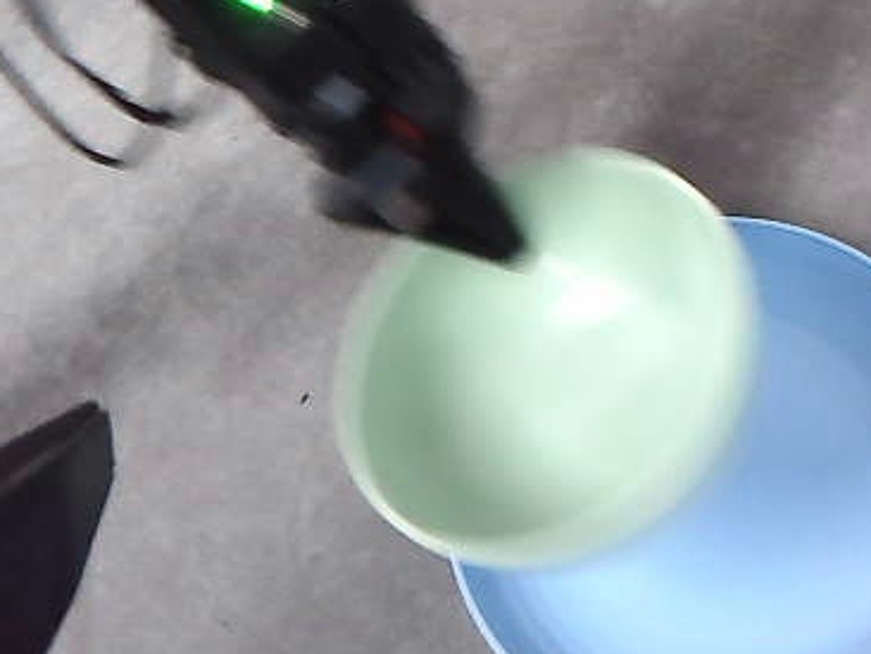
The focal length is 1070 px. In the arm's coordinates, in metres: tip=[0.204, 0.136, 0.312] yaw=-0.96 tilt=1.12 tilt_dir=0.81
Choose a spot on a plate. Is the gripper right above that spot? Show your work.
Plate: pixel (796, 564)
Spot straight below the gripper: below the picture
Offset right in the picture ≈ -0.001 m
Offset up in the picture ≈ 0.084 m
Picture right, in the arm's axes = (cos(yaw), sin(yaw)) = (cos(-0.96), sin(-0.96)) = (0.574, -0.819)
Picture up, in the arm's axes = (-sin(yaw), cos(yaw)) = (0.819, 0.574)
Move = offset right · picture right + offset up · picture up = -0.001 · (0.574, -0.819) + 0.084 · (0.819, 0.574) = (0.068, 0.049) m
Target = tip + move = (0.204, 0.136) + (0.068, 0.049) = (0.272, 0.185) m
Distance to move = √(0.068² + 0.049²) = 0.084 m
Lined up (within 0.02 m)? 0.084 ≥ 0.02, so no
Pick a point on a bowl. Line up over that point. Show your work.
Bowl: pixel (546, 360)
Spot straight below the gripper: below the picture
Offset right in the picture ≈ -0.065 m
Offset up in the picture ≈ 0.134 m
Picture right, in the arm's axes = (cos(yaw), sin(yaw)) = (cos(-0.96), sin(-0.96)) = (0.574, -0.819)
Picture up, in the arm's axes = (-sin(yaw), cos(yaw)) = (0.819, 0.574)
Move = offset right · picture right + offset up · picture up = -0.065 · (0.574, -0.819) + 0.134 · (0.819, 0.574) = (0.072, 0.130) m
Target = tip + move = (0.204, 0.136) + (0.072, 0.130) = (0.276, 0.266) m
Distance to move = √(0.072² + 0.130²) = 0.149 m
Lined up already (within 0.02 m)? 0.149 ≥ 0.02, so no
